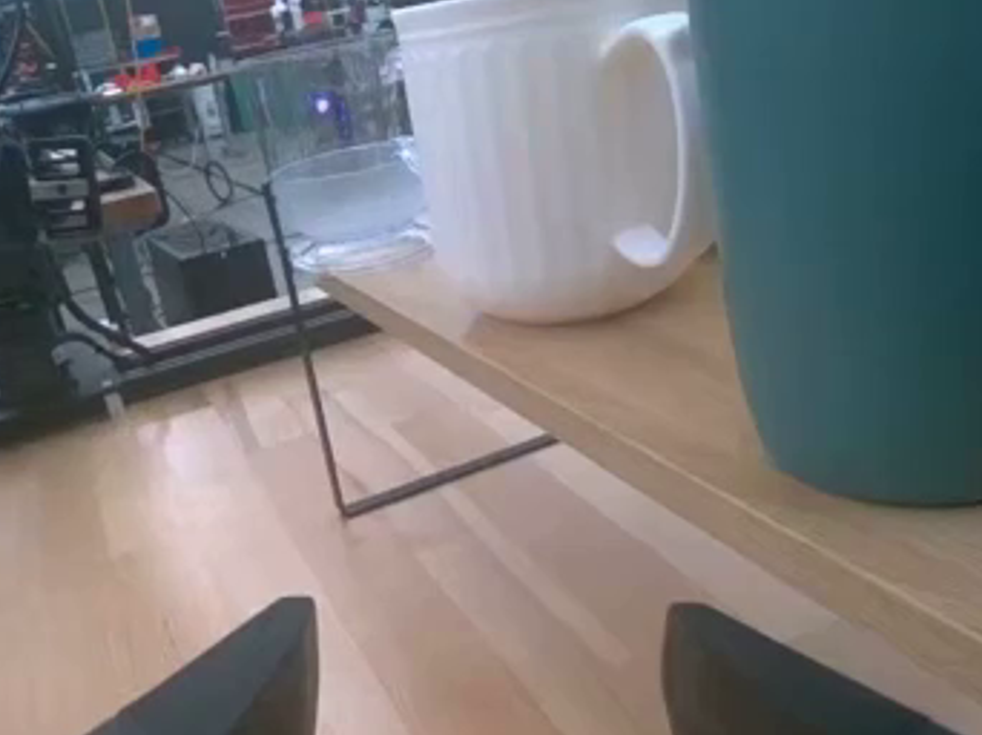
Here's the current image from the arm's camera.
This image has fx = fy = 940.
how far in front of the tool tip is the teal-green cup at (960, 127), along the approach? Still 4.3 centimetres.
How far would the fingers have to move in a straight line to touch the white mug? Around 18.1 centimetres to the white mug.
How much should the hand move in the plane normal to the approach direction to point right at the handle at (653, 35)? To center the handle at (653, 35) on the tool axis, the gripper moves 4.4 centimetres to the right and 8.2 centimetres up.
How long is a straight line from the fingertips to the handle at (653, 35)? It's 16.8 centimetres.
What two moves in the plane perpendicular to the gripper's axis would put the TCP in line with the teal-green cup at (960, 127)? The gripper should go 6.5 centimetres to the right and 6.0 centimetres up.
